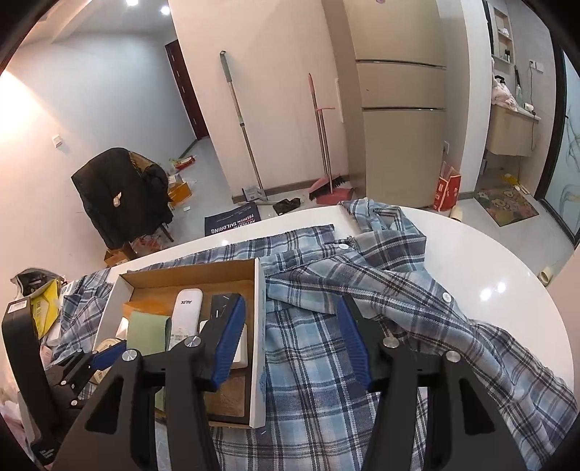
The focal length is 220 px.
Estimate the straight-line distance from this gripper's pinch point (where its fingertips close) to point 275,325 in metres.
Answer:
0.12

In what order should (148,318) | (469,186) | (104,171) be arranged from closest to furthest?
(148,318), (104,171), (469,186)

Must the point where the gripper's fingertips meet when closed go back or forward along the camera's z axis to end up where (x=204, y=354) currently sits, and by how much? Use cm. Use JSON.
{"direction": "back", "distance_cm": 5.8}

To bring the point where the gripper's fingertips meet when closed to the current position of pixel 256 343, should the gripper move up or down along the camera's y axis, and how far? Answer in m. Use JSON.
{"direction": "down", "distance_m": 0.055}

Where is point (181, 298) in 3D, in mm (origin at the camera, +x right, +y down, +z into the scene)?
(-141, 74, 261)

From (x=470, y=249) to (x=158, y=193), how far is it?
152.2 cm

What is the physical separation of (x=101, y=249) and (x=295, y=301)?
2124 millimetres

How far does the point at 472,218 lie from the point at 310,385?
64.43 inches

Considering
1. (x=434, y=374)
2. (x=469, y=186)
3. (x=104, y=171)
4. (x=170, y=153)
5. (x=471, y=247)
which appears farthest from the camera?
(x=170, y=153)

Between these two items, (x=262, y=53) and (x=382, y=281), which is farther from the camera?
(x=262, y=53)

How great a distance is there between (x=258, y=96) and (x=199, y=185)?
4.377 ft

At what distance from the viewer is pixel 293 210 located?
5.174 ft

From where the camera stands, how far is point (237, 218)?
1637mm

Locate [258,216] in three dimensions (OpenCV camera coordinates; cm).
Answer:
(-22.4, -18.8, 160.7)

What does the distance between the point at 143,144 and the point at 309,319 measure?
3.06 metres

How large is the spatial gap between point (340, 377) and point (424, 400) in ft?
0.30

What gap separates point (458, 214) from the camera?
1.19 meters

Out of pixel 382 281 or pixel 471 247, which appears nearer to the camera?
pixel 382 281

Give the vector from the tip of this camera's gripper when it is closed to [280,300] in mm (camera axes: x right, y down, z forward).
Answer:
(-11, 33, 127)

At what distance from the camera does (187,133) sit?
346.0 cm

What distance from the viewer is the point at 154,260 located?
36.2 cm

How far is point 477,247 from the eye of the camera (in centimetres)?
24.4

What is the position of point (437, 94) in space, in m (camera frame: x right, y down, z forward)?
(0.773, -0.770, 0.774)

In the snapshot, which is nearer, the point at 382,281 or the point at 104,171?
the point at 382,281

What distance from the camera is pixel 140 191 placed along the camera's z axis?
1139 millimetres

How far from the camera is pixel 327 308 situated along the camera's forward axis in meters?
0.24

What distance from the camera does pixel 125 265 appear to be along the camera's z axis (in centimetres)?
37.5
